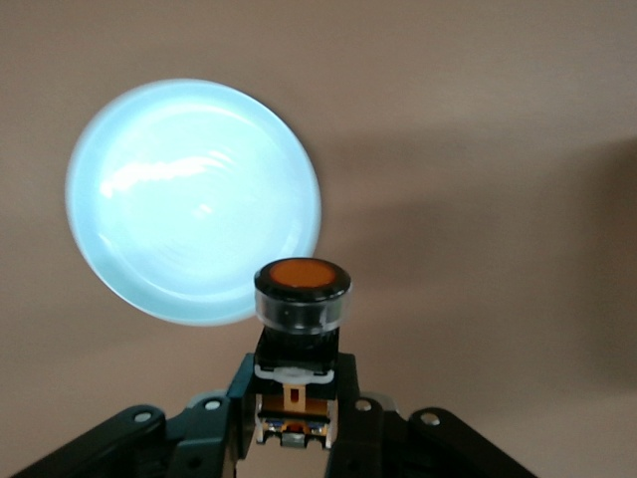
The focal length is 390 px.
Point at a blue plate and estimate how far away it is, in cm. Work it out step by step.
Position in the image: (193, 188)
Endpoints: (105, 283), (274, 114)
Apparent size = sqrt((274 - 105)**2 + (283 - 114)**2) = 239 px
Physical size ~ 18.4 cm
Distance from the camera = focal length * physical size / apparent size = 390 * 18.4 / 239 = 30.0 cm
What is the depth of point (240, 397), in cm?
12.5
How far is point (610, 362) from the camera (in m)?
0.385
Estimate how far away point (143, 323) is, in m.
0.328
